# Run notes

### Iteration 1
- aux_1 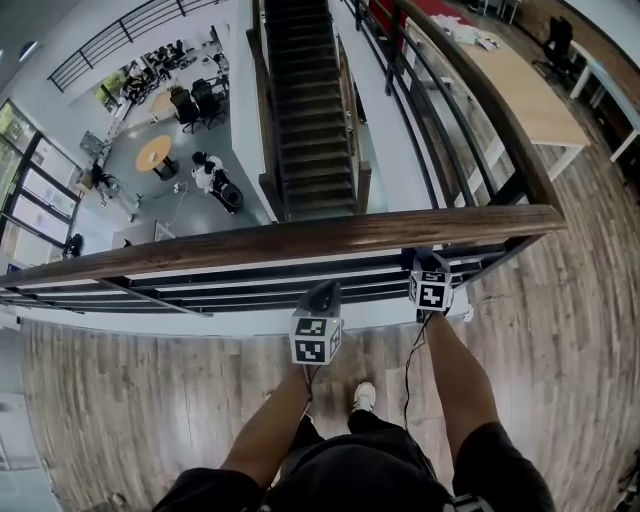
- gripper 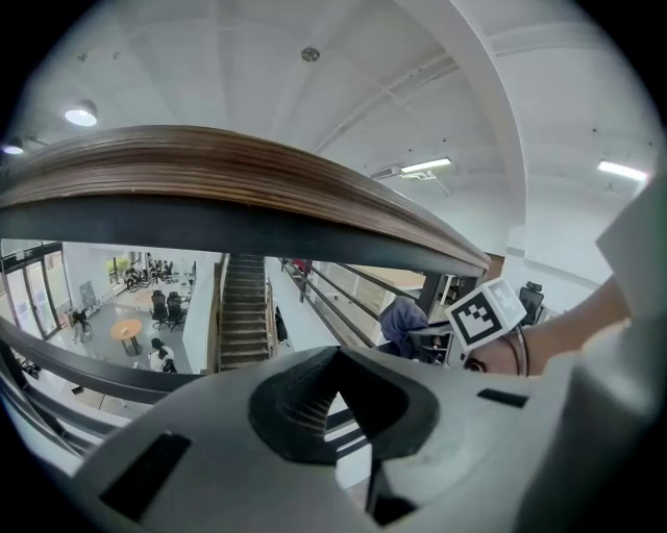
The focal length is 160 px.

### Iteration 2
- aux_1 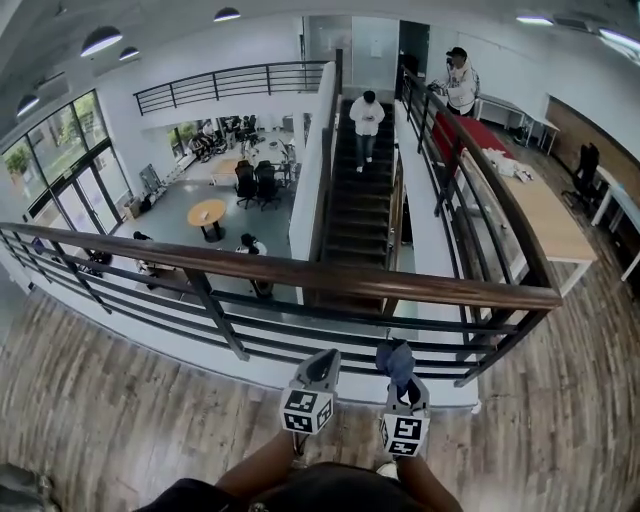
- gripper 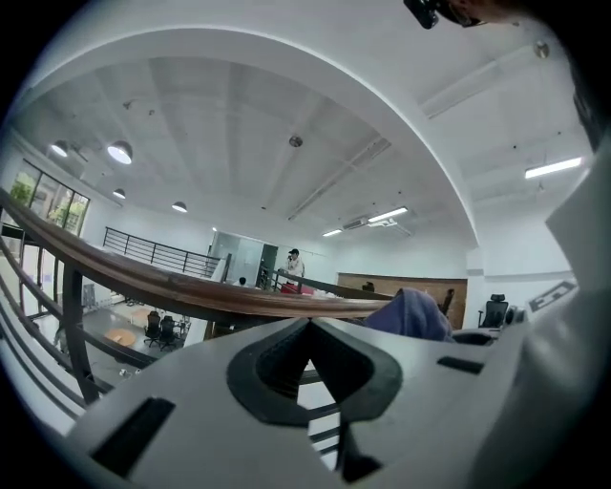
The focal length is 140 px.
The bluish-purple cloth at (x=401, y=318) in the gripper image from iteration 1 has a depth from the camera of 1.0 ft.
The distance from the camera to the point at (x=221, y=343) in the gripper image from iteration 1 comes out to 10.1 ft.
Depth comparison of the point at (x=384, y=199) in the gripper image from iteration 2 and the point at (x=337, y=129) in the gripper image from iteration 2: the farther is the point at (x=384, y=199) in the gripper image from iteration 2.
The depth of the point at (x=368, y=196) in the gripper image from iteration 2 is 12.4 ft.
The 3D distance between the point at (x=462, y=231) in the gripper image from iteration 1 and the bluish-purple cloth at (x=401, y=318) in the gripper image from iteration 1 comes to 14.5 ft.
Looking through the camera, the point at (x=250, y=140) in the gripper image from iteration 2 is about 9.0 ft away.
